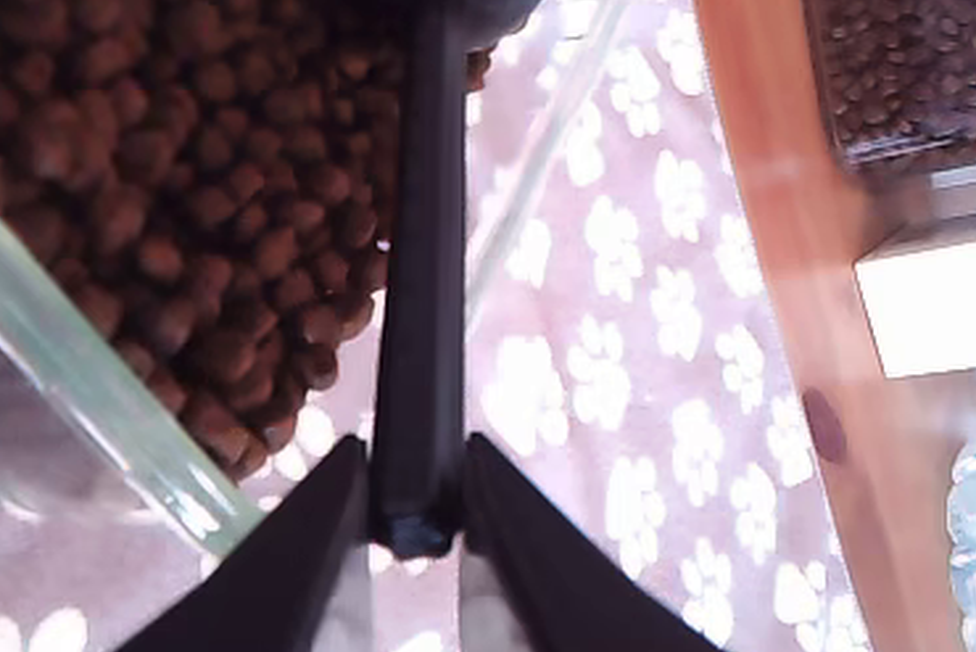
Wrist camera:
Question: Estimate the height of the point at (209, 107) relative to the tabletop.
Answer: 1.4 inches.

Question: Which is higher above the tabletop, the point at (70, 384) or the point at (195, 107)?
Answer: The point at (70, 384).

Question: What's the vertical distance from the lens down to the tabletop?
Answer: 6.9 inches.

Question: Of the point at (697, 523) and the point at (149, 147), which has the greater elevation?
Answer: The point at (149, 147).

